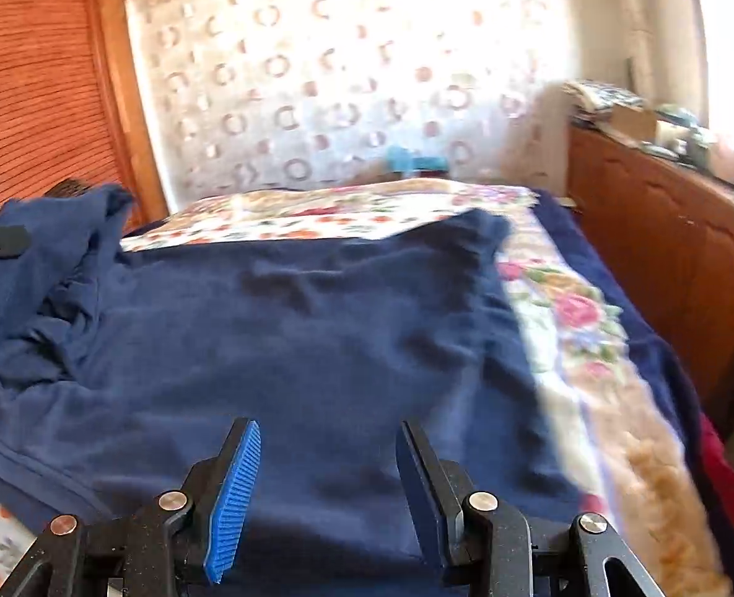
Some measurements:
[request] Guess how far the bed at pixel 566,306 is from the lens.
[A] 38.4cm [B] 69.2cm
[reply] [B]
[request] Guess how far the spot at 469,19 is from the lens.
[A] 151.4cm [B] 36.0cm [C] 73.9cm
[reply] [A]
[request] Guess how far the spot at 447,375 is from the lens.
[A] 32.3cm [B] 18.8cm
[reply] [B]
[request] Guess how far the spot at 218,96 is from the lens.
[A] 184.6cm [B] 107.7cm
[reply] [A]
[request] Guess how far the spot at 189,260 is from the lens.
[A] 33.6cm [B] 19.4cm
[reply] [A]
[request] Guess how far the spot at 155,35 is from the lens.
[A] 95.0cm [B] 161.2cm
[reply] [B]
